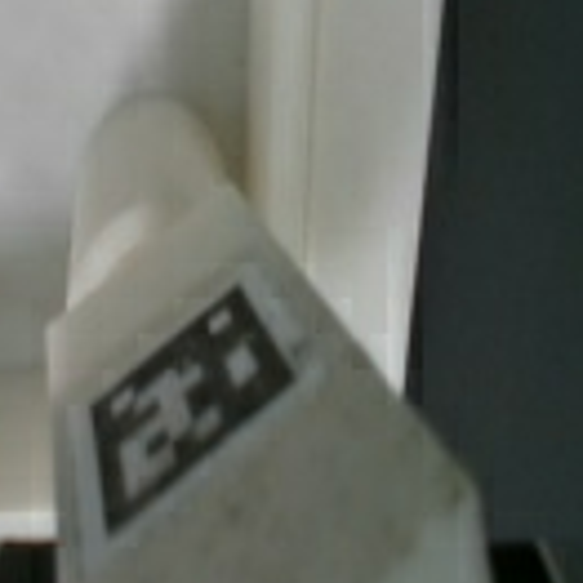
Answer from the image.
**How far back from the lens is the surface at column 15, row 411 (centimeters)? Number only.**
13.9

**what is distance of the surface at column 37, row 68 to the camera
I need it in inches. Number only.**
5.0

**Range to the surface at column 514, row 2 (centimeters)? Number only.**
14.9

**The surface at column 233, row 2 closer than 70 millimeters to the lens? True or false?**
false

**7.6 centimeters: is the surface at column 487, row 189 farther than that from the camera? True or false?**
true

